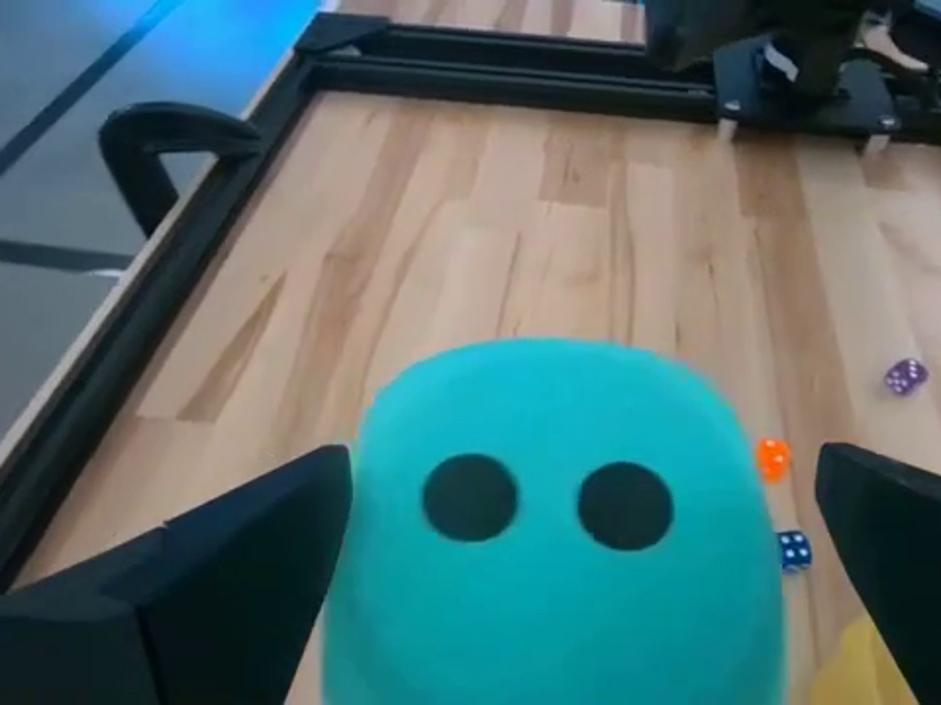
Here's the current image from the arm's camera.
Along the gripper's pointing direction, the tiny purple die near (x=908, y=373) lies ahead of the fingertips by 20 centimetres.
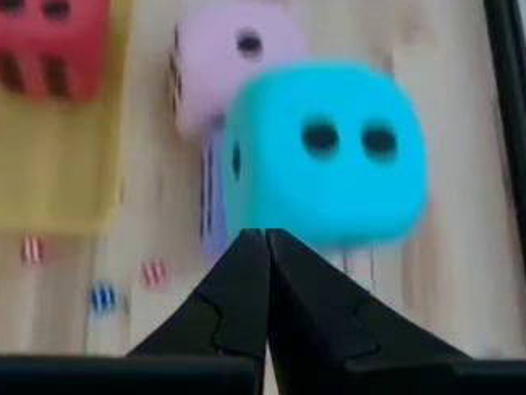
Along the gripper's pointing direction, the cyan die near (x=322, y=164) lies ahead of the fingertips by 11 centimetres.
